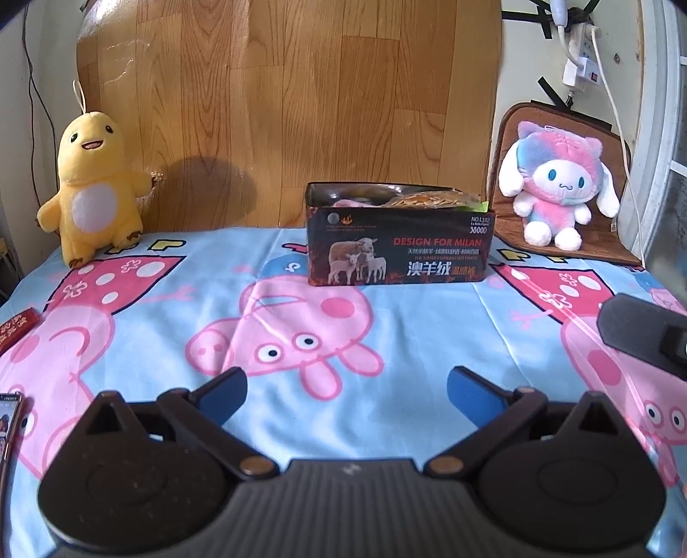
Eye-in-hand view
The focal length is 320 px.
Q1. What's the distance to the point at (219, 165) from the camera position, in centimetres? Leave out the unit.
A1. 46.0

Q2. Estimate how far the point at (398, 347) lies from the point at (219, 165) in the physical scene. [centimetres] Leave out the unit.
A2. 41.5

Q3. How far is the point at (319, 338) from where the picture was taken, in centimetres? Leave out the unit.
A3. 25.4

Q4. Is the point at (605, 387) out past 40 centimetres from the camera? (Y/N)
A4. N

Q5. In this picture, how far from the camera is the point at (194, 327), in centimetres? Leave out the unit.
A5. 25.3

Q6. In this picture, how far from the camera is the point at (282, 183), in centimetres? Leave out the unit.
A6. 47.9

